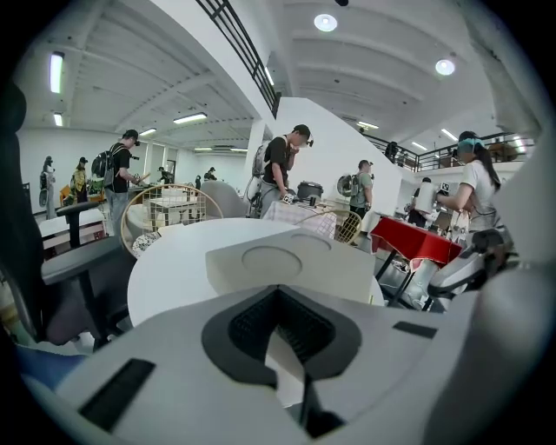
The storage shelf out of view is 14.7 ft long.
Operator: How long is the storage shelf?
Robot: 14.7 ft
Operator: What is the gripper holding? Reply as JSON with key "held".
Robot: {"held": null}
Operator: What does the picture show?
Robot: A fisheye view past a dark gripper shows a white round table in a bright, high-ceilinged room where several people, some wearing backpacks, stand working at tables.
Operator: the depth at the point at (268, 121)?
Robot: Roughly 2.9 meters.
